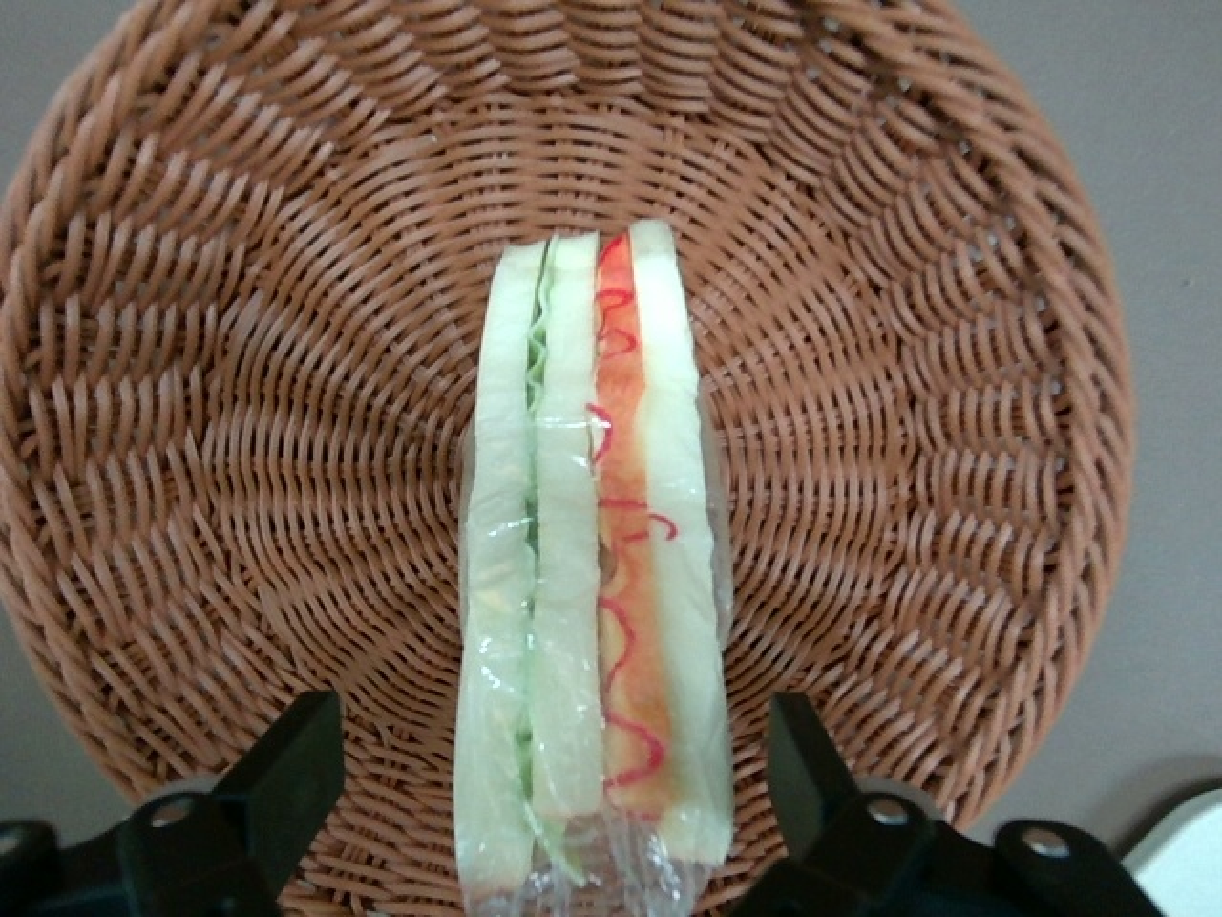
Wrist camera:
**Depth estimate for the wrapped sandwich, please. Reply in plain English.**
Roughly 12.6 cm from the viewpoint.

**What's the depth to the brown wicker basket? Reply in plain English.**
Its depth is about 21.3 cm.

